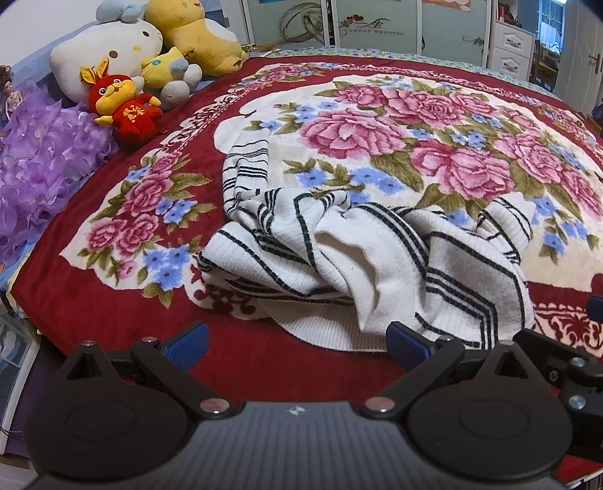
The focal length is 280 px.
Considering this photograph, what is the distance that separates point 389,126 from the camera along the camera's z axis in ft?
1.981

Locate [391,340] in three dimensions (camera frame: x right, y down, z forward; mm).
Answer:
(47, 42, 130)

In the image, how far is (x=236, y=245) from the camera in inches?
11.45

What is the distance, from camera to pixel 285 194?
1.159 ft

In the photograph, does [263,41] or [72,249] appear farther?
[263,41]

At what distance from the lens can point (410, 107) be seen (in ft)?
2.200

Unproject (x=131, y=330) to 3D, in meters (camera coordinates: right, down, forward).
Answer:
(-0.238, 0.107, 0.343)

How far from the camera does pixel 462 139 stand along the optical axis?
55.3 centimetres

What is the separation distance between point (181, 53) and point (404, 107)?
0.905 m

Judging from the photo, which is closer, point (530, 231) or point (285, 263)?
point (285, 263)

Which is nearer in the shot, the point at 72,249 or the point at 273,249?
the point at 273,249

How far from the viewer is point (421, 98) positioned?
0.713 m

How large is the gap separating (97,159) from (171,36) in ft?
2.328

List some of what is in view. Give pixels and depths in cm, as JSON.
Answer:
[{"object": "striped sweater", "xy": [377, 260], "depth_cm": 27.5}]

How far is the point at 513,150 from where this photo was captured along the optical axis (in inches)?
20.47

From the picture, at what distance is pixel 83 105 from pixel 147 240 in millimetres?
653

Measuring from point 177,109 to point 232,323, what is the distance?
85.7cm

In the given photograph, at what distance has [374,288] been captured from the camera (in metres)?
0.280
